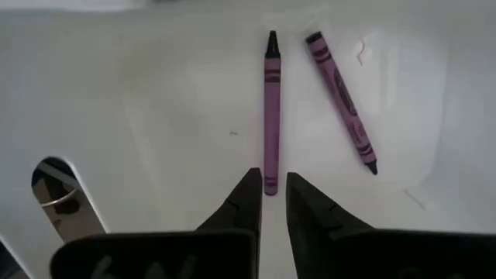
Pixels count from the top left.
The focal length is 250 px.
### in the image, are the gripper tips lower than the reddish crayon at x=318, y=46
yes

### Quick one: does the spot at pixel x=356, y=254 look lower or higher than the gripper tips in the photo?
lower

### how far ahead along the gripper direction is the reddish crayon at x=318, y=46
about 2.9cm

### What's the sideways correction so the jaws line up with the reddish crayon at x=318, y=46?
2.1cm to the right

